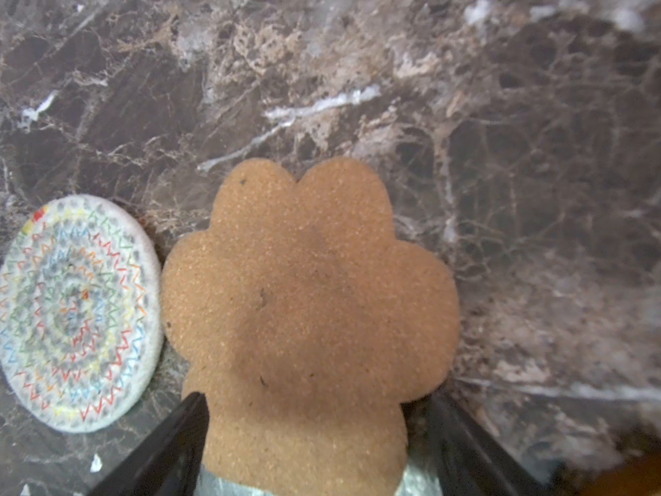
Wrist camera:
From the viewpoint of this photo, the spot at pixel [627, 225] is 3.6 in away.
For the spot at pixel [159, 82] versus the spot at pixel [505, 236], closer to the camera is the spot at pixel [505, 236].
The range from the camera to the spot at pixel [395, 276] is 3.9 in.
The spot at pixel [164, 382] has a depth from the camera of 4.9 in.
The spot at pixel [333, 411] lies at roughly 4.0 in from the camera.
